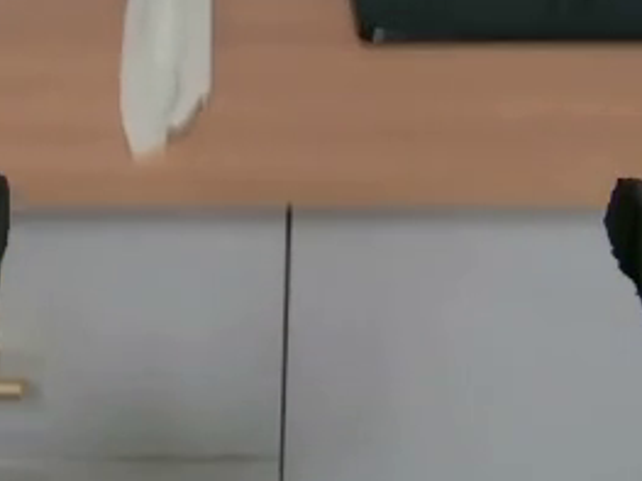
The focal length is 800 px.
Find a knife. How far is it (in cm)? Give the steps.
Position in the image: (169, 25)
Edge pixels: (125, 11), (212, 16)
Size in pixels = √((212 - 125)² + (16 - 11)²) = 87 px
Physical size ≈ 4.4 cm
Distance from the camera = focal length · physical size / size in pixels = 800 · 4.4 / 87 = 40.5 cm
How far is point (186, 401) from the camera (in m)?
0.463
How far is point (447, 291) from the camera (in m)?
0.395
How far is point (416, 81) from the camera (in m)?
0.366
